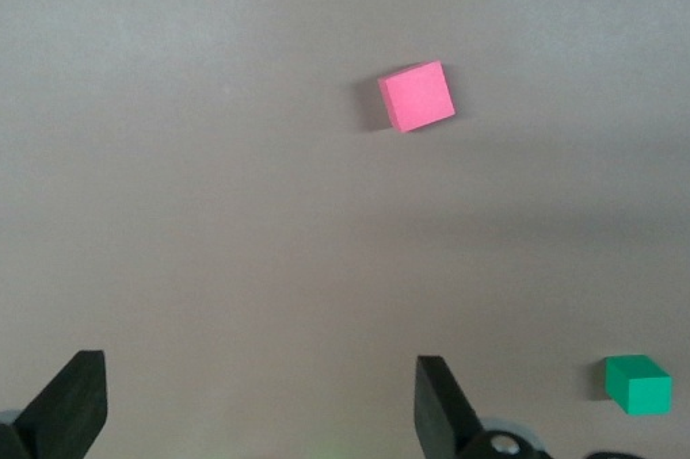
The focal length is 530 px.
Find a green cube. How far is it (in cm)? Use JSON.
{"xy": [637, 383], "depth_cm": 62.3}
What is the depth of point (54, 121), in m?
0.628
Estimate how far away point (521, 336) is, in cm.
66.5
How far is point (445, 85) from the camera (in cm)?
54.5
